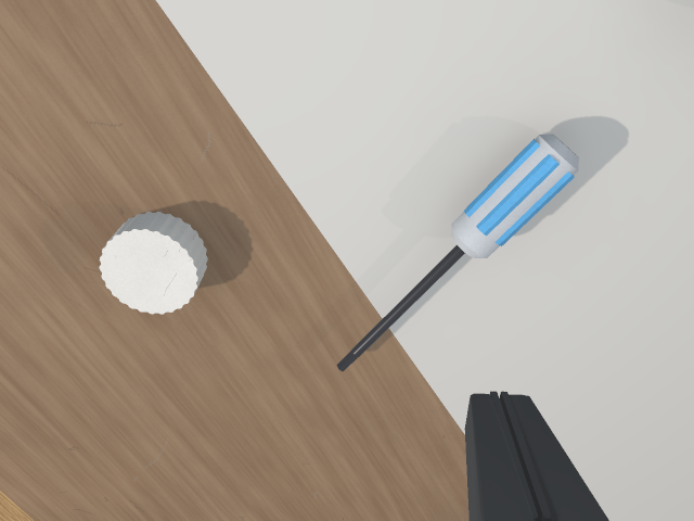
Which way should the end effector shift to line up with the cap at (x=154, y=263), left or right?
left
from the fingertips, is the screwdriver at (x=492, y=218) under 3.7 centimetres away
Answer yes or no.
No
am I lined up on point (x=552, y=203) to within 2 centimetres
Answer yes or no.
No
Would a 4 centimetres advance of the TCP along its approach vector fall short of the cap at (x=154, y=263)? Answer yes or no.
Yes
Estimate the distance from the fingertips to point (x=442, y=242). [centimeters]
10.3
you need to point at point (x=675, y=157) - up or down in your camera picture?
up
